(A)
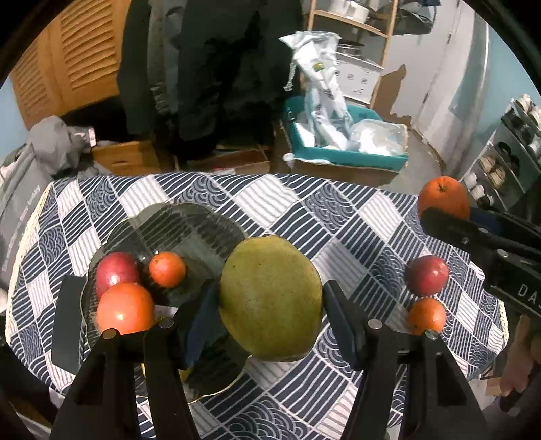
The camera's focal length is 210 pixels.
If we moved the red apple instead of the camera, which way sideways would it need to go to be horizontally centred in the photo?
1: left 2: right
1
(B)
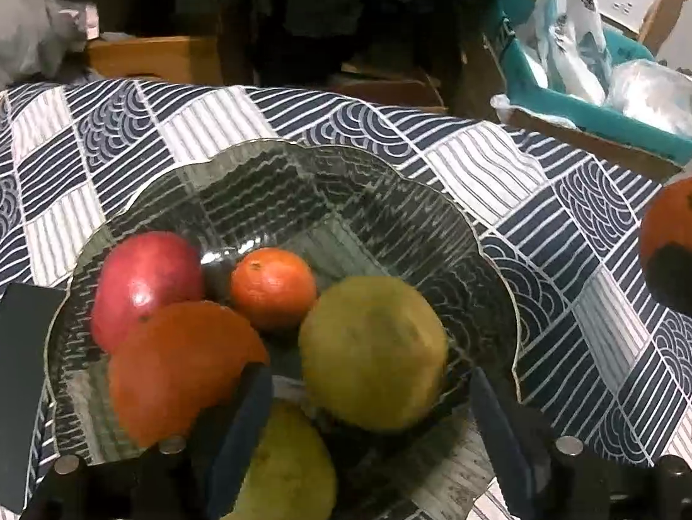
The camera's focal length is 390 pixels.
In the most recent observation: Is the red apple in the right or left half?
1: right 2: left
2
